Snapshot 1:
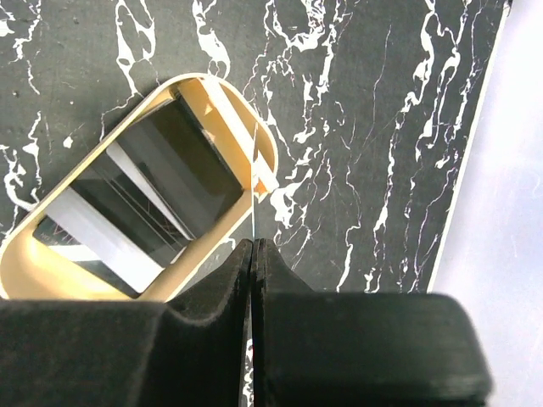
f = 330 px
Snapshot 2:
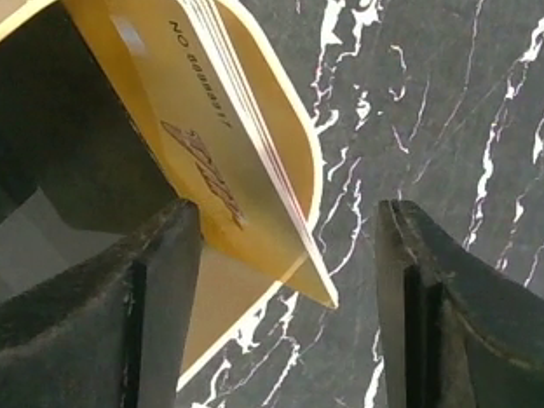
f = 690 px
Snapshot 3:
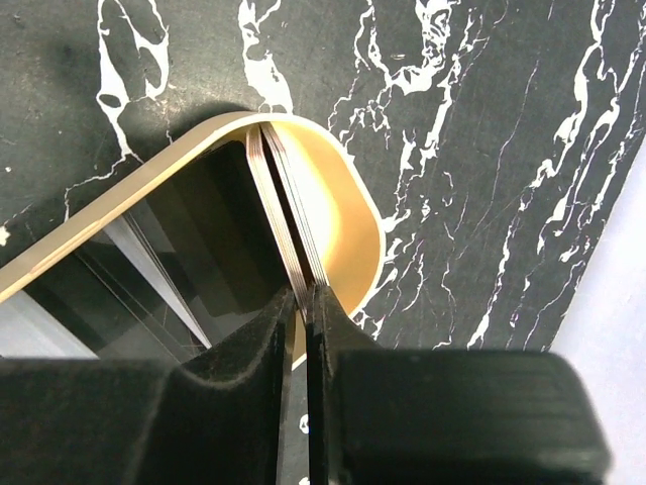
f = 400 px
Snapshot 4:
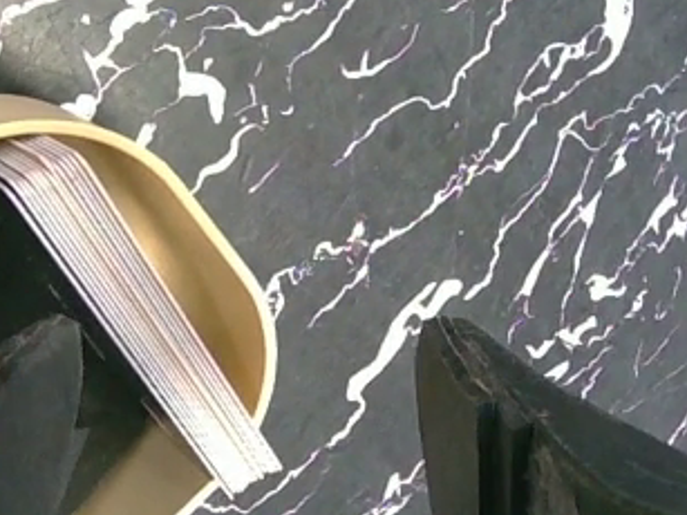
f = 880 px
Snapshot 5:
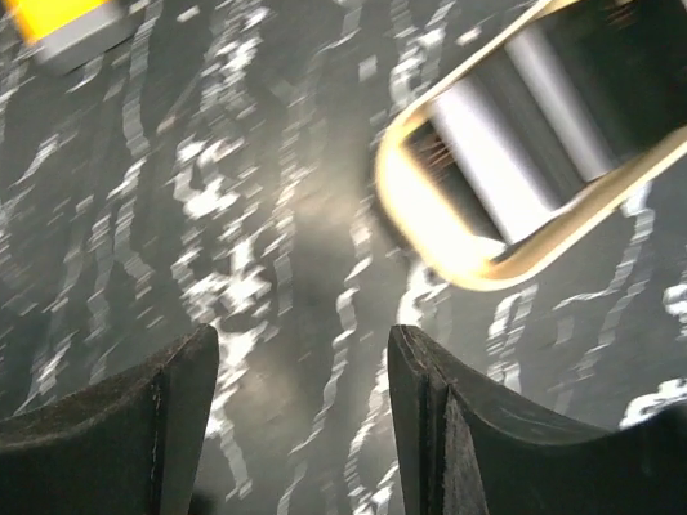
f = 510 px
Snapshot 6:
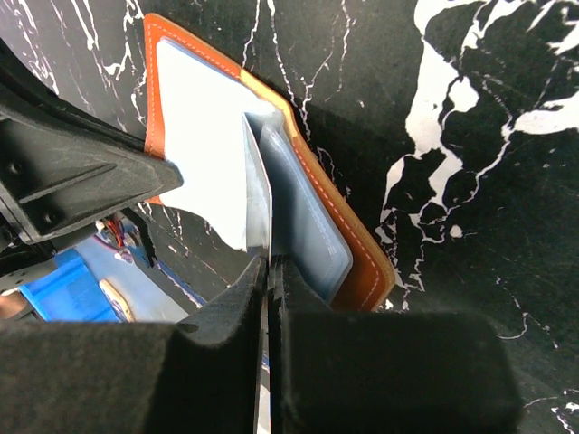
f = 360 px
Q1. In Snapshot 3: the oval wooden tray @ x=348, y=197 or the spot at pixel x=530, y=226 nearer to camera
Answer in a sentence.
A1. That would be the oval wooden tray @ x=348, y=197.

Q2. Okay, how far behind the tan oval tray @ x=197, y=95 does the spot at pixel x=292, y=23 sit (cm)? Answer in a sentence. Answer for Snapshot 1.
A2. I'd say 5 centimetres.

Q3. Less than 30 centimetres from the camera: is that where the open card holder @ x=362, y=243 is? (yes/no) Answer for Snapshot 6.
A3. Yes

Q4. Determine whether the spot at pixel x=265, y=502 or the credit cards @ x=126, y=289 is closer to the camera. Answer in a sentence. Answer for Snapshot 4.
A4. The credit cards @ x=126, y=289 is in front.

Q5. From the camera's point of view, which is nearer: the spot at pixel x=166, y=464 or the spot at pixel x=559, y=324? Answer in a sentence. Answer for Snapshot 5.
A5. The spot at pixel x=166, y=464 is closest.

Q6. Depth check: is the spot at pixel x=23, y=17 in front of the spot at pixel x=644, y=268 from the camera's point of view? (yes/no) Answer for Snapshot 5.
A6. Yes

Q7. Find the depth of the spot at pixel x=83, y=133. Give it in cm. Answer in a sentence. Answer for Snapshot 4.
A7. The camera is 16 centimetres from the spot at pixel x=83, y=133.

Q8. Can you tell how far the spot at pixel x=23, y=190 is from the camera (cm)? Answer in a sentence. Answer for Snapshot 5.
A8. I'd estimate 28 centimetres.

